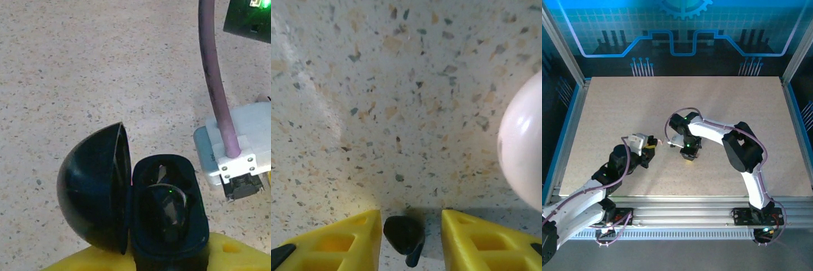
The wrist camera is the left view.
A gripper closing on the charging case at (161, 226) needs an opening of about 1.8 in.
